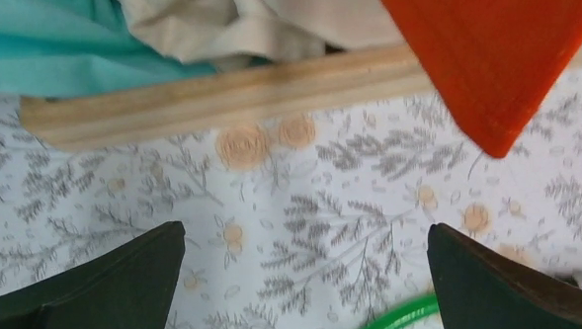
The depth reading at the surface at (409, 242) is 28.9 cm.
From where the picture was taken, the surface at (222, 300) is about 28.3 cm away.
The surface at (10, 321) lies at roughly 6.7 cm from the camera.
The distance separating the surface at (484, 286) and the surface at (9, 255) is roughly 31.5 cm.
